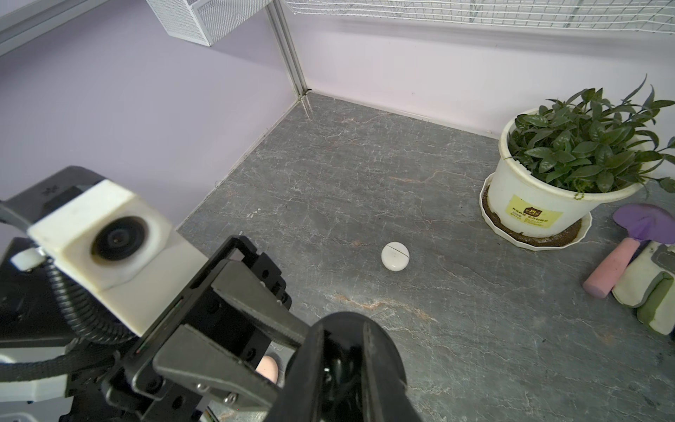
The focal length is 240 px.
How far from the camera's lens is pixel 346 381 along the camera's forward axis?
0.285 ft

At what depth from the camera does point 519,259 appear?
0.401 m

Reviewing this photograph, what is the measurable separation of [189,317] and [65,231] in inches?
2.68

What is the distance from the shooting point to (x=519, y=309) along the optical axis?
1.197ft

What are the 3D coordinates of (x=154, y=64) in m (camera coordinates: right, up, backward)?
(-0.384, 0.272, -0.491)

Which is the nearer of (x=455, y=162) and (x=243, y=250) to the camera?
(x=243, y=250)

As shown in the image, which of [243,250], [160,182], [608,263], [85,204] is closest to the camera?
[85,204]

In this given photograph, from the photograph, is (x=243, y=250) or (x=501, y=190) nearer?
(x=243, y=250)

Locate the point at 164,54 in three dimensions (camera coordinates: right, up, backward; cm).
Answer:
(-37.1, 29.6, -49.8)

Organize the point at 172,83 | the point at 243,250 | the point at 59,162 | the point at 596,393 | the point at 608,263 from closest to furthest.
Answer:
the point at 243,250 < the point at 596,393 < the point at 608,263 < the point at 59,162 < the point at 172,83

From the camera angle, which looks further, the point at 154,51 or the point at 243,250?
the point at 154,51

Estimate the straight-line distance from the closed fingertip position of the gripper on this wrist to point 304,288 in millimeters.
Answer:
374

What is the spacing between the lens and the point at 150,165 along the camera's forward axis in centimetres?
54.0

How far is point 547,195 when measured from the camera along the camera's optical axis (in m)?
0.317

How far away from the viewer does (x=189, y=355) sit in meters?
0.112

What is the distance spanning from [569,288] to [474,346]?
0.566ft

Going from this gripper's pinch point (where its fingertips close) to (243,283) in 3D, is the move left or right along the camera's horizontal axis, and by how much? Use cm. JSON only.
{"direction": "left", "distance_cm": 5.5}

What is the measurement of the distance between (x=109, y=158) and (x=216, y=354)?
1.871 feet

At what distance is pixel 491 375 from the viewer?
0.332m

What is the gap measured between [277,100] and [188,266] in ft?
2.391

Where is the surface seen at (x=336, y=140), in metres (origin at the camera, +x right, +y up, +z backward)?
(-0.006, 0.165, -0.646)

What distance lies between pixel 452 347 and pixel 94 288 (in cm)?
41.3

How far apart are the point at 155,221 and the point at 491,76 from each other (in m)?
0.612

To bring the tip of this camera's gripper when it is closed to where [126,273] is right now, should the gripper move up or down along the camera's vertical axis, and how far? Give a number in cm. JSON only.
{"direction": "up", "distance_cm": 2.4}

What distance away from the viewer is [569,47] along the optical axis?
1.310 feet

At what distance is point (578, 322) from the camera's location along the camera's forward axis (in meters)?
0.342

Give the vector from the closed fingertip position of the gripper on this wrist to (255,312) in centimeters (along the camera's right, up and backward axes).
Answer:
(-4.5, -0.2, -3.0)
